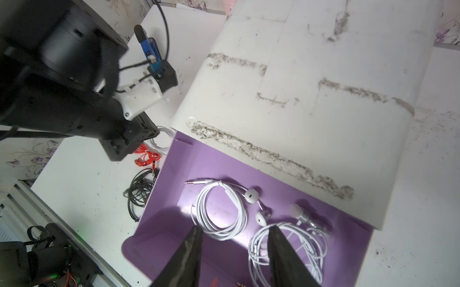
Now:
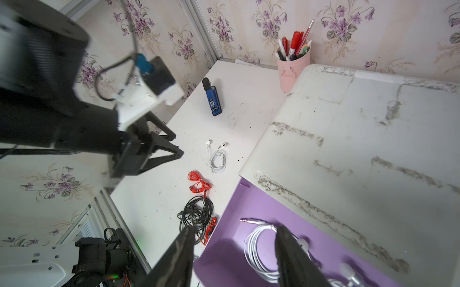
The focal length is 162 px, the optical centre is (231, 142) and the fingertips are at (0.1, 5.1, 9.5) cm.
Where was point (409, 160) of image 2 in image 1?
[355, 78]
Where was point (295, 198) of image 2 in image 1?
[235, 142]
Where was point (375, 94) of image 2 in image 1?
[323, 6]
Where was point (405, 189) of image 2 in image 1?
[351, 110]
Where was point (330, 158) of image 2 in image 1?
[274, 88]
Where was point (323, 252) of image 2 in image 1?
[274, 198]
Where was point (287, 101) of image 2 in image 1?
[225, 26]
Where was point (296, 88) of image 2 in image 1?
[235, 8]
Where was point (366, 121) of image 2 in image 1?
[313, 39]
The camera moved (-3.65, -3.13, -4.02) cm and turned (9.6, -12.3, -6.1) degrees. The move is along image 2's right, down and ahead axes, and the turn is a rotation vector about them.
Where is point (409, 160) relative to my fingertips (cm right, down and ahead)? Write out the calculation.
Same point in image 1: (355, 78)
Lens distortion: small, but non-square pixels can throw off triangulation
Estimated depth ≈ 15.0 cm
Right of the camera = (x − centre x) × depth / focal length = (409 − 231) × 15.0 / 162 = 16.5 cm
Down from the camera = (y − centre y) × depth / focal length = (160 − 142) × 15.0 / 162 = 1.7 cm
From the fingertips = (right, down, depth) − fingertips = (16.5, 1.7, 15.0) − (0.1, 5.1, 9.5) = (16.4, -3.4, 5.5) cm
Would closing now pinch that exact spot? no
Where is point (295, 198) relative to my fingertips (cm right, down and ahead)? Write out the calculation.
Same point in image 1: (235, 142)
Lens distortion: small
With the camera's turn undone = (235, 142) rotated by (-9.6, 12.3, 6.1) degrees = (269, 172)
Disparity in x = 269 − 295 = -26 px
Pixels from centre = 269 − 231 = 38 px
Depth = (focal length × move right − pixels from centre × move ahead) / disparity = (162 × (-3.65) − 38 × (-4.02)) / (-26) = (-591.3 − (-152.76)) / (-26) = -438.54 / (-26) = 16.9 cm
Right of the camera ≈ 6.6 cm
Down from the camera ≈ 5.4 cm
From the fingertips = (right, down, depth) − fingertips = (6.6, 5.4, 16.9) − (0.1, 5.1, 9.5) = (6.5, 0.3, 7.4) cm
Would closing now pinch that exact spot? no
